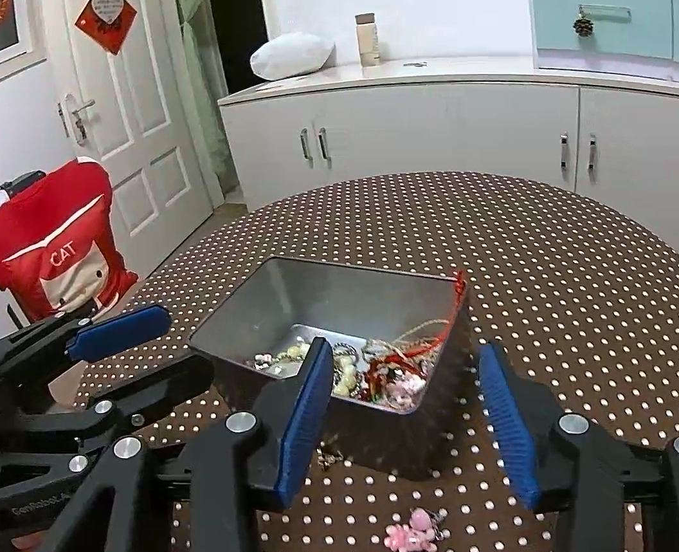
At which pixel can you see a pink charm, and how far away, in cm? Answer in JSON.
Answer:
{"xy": [414, 532], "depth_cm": 16.1}

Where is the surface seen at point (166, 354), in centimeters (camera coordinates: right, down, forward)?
(-15.2, 6.8, 31.8)

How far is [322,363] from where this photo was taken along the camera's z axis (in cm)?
10.6

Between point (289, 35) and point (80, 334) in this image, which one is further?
point (289, 35)

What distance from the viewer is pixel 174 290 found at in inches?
15.69

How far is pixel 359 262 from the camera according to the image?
36.9 centimetres

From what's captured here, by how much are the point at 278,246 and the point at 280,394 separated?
0.346 metres

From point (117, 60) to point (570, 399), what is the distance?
216.7 centimetres

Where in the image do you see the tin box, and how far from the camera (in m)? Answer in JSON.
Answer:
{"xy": [271, 294], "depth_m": 0.284}

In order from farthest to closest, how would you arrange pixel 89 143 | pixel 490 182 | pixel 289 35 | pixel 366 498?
pixel 89 143
pixel 289 35
pixel 490 182
pixel 366 498

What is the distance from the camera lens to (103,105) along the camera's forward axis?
1538 millimetres

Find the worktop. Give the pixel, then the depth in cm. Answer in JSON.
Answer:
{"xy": [567, 281], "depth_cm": 28.1}

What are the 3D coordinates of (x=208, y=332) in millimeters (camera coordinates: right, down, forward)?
(-81, 35, 234)

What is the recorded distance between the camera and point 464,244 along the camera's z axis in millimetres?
356

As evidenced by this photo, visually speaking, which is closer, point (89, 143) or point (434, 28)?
point (434, 28)

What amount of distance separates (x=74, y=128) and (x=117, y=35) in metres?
0.541

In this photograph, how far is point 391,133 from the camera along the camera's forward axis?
1.020 m

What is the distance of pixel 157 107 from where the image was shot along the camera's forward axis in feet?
6.194

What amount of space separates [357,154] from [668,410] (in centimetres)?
105.4

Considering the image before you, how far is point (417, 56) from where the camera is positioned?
4.189 feet
